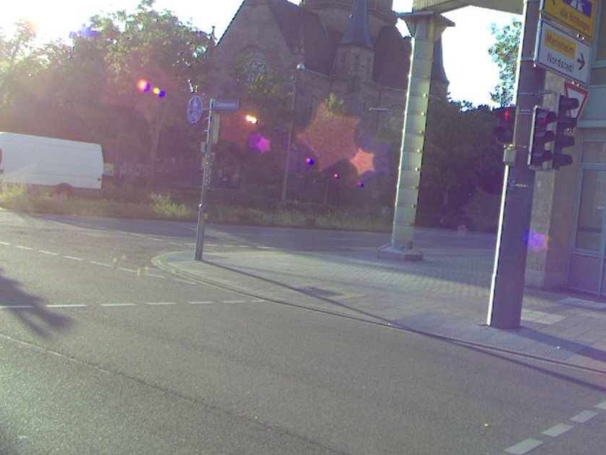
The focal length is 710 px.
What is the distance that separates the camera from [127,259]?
52.0ft

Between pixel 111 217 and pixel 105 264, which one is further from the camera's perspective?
pixel 111 217

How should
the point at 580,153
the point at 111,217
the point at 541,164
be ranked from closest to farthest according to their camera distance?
1. the point at 541,164
2. the point at 580,153
3. the point at 111,217

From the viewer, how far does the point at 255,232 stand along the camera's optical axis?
28.8 metres

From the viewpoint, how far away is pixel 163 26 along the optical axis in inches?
1772

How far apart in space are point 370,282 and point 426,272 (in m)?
3.51

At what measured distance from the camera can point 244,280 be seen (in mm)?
13758

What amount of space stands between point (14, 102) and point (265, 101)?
32.5 m

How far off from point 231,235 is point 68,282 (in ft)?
48.6

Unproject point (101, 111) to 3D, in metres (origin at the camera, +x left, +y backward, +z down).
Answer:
(15.62, -59.59, -8.89)

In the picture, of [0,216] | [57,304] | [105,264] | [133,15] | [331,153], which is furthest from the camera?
[331,153]

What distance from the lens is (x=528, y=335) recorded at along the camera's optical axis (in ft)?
33.0

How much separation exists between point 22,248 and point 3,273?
395 cm

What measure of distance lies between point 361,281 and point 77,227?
10306 millimetres

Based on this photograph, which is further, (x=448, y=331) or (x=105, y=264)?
(x=105, y=264)

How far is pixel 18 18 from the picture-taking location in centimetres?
8443

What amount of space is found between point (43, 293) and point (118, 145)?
5576 cm

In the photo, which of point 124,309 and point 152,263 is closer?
point 124,309

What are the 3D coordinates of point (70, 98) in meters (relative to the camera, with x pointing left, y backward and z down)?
(18.70, -62.26, -10.25)

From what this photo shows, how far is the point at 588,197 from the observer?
15.2 m

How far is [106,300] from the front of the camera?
982cm

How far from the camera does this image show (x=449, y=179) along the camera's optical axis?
224 feet

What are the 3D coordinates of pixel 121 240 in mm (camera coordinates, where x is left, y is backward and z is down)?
(4563, -19395, 316)
